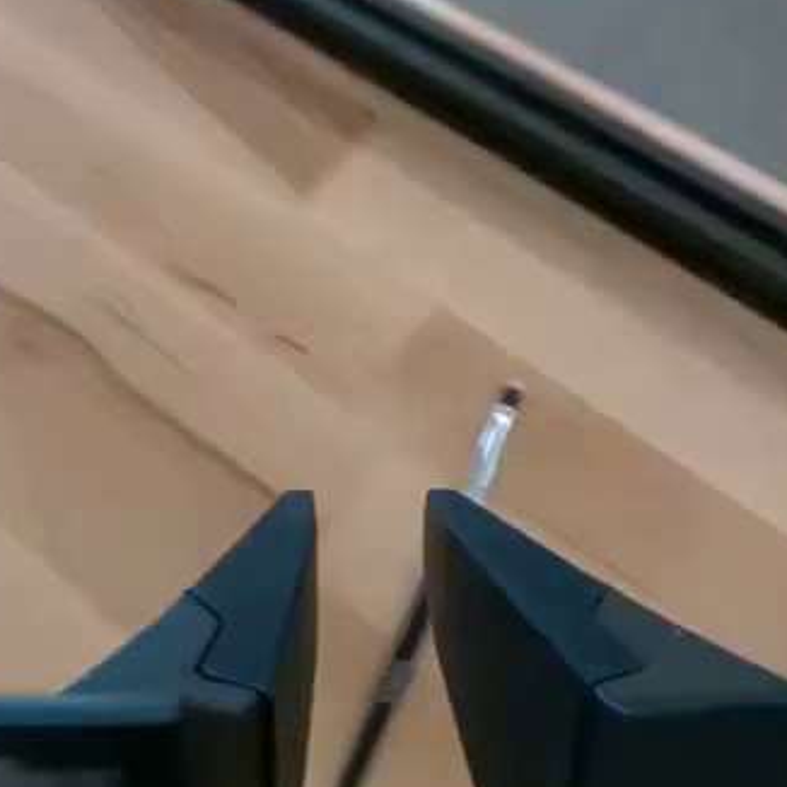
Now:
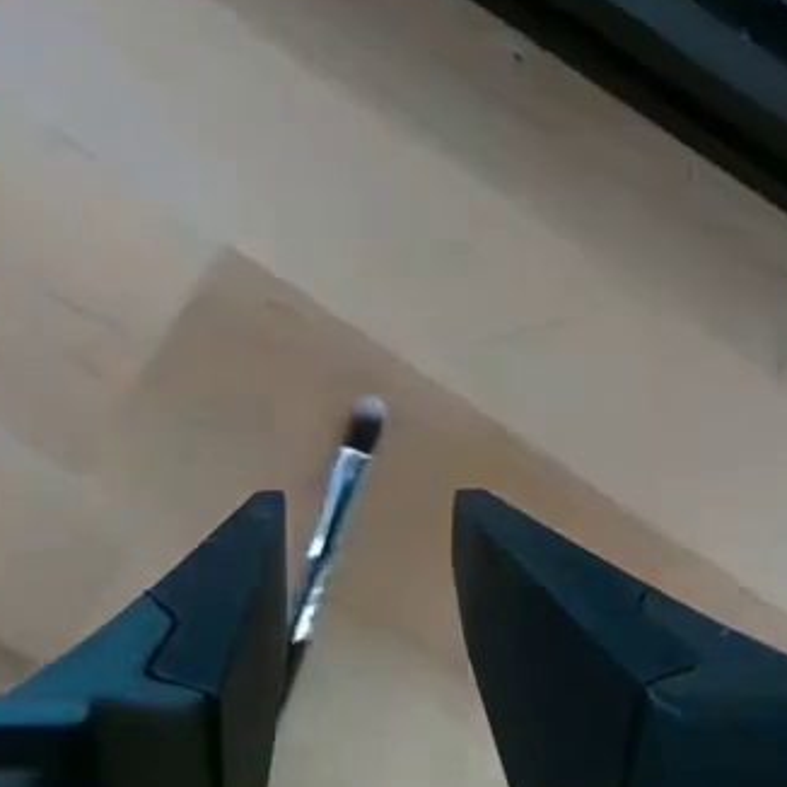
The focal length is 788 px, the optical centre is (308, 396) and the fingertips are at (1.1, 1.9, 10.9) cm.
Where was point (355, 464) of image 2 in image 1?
[506, 414]
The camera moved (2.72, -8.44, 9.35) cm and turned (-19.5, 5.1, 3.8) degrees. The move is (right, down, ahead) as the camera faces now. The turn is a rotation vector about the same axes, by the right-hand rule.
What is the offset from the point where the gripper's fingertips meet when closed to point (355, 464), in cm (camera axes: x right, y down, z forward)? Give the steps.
Match in image 1: (506, 414)
Lens distortion: small
Corrected for the turn = (506, 414) rotated by (19.5, -5.1, -3.8) degrees = (433, 128)
Disparity in y = 128 − 464 = -336 px
Pixels from centre = 128 − 396 = -268 px
Depth = (focal length × move down − pixels from centre × move ahead) / disparity = (788 × (-8.44) − (-268) × 9.35) / (-336) = (-6650.72 − (-2505.8)) / (-336) = -4144.92 / (-336) = 12.3 cm
Right of the camera = (x − centre x) × depth / focal length = (355 − 308) × 12.3 / 788 = 0.7 cm
Down from the camera = (y − centre y) × depth / focal length = (464 − 396) × 12.3 / 788 = 1.1 cm
Offset = (right, down, depth) − fingertips = (0.7, 1.1, 12.3) − (1.1, 1.9, 10.9) = (-0.4, -0.8, 1.4) cm
If I closed now, would that point be between the fingertips? no
